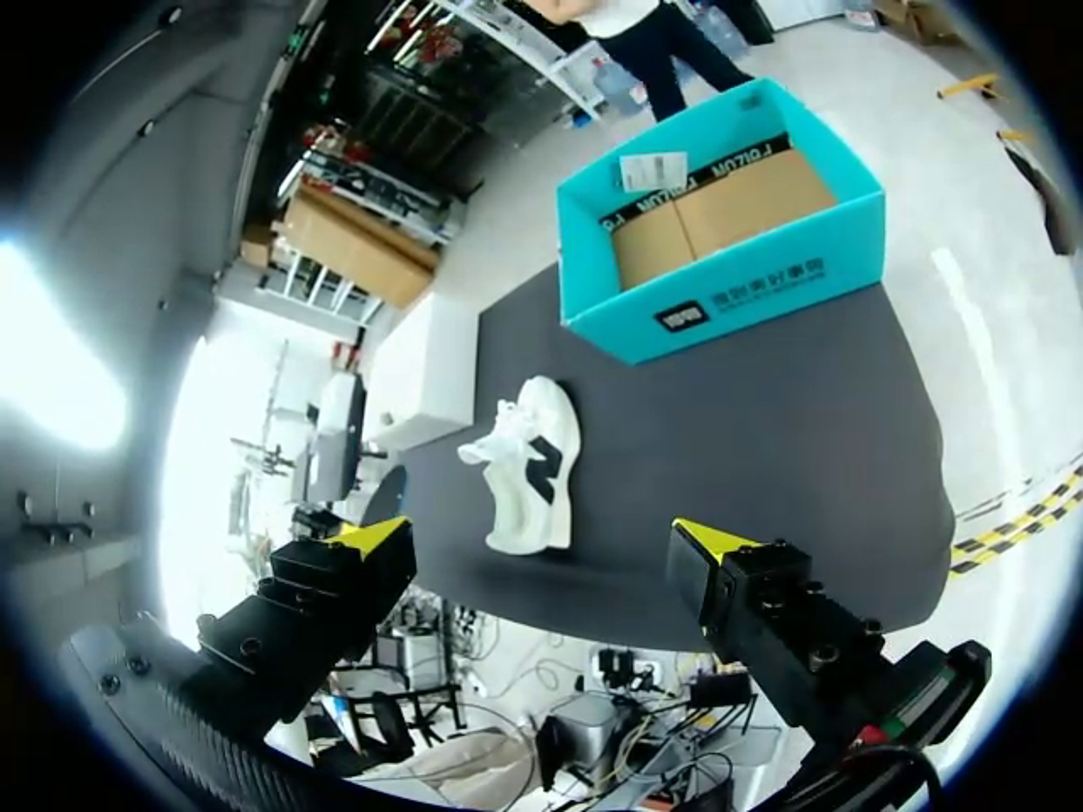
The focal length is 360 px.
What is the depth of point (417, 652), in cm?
160.3
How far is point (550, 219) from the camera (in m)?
2.158
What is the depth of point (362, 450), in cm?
171.6
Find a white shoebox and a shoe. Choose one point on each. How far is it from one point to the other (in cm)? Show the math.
White shoebox: at (427, 362), depth: about 73.9 cm
Shoe: at (528, 455), depth: about 52.5 cm
Gap in the image plane: about 27.8 cm
Depth gap = 73.9 - 52.5 = 21.4 cm
Distance = sqrt(gap in the image plane^2 + depth gap^2) = sqrt(27.8^2 + 21.4^2) = 35.1 cm
